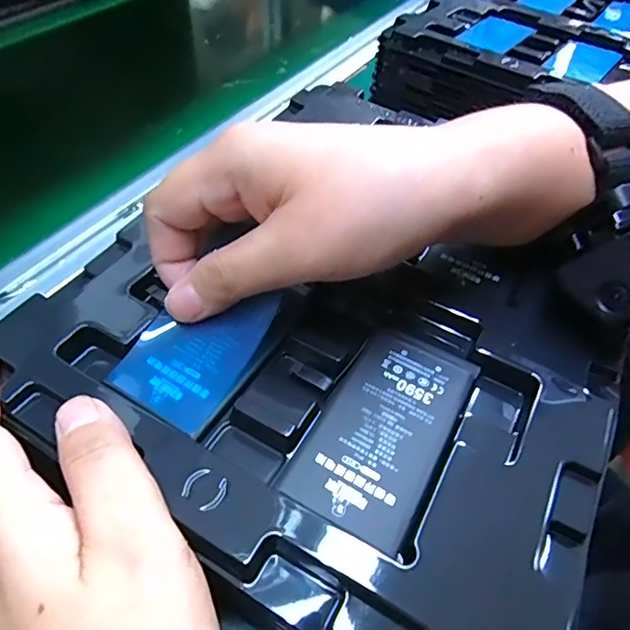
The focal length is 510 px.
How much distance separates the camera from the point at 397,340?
212mm

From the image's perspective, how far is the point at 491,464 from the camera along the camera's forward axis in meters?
0.171

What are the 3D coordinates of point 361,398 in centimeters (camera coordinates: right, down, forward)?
(1.8, 3.1, 19.0)

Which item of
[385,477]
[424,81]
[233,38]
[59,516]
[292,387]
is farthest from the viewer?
[233,38]

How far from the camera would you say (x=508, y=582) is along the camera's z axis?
0.477ft

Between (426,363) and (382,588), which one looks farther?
(426,363)

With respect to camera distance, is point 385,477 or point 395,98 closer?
point 385,477

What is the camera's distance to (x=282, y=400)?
19.8 cm

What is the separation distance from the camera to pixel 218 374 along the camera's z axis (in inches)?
7.59

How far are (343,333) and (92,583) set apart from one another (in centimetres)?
12.2

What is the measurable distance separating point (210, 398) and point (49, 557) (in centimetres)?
7.2

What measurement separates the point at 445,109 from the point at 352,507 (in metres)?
0.355

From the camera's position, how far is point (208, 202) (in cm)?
17.8

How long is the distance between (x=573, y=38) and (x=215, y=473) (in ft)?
1.524

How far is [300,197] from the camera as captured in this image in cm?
16.6

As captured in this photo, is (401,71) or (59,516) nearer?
(59,516)

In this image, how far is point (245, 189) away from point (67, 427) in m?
0.096

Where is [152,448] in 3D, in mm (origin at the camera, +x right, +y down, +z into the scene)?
(-53, 44, 166)

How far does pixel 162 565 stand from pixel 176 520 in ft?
0.065

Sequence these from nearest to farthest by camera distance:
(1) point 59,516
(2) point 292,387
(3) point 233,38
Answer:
(1) point 59,516 → (2) point 292,387 → (3) point 233,38

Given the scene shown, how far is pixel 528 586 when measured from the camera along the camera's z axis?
0.145m

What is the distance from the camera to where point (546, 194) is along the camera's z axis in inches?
7.70

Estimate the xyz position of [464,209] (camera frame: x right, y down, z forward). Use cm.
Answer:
(5.2, -3.7, 17.7)
